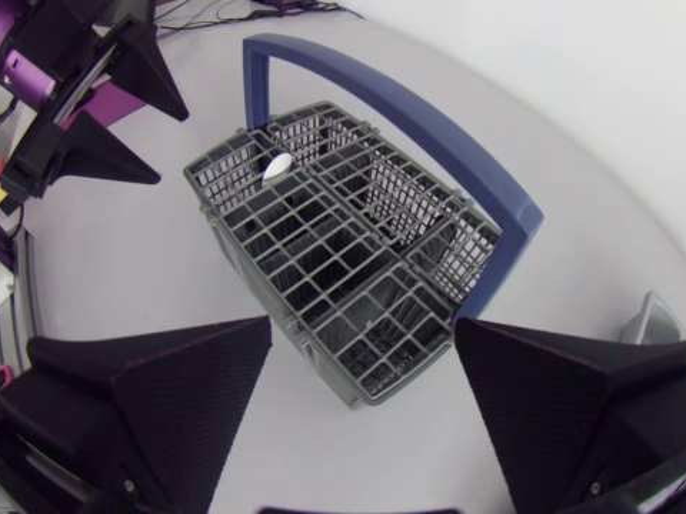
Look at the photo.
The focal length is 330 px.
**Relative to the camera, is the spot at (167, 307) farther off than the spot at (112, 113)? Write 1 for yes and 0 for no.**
0

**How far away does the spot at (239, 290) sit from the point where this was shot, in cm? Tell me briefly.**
30.9 centimeters.

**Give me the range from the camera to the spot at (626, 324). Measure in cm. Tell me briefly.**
29.4 centimeters, roughly.

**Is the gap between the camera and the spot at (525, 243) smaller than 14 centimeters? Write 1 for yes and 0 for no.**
1

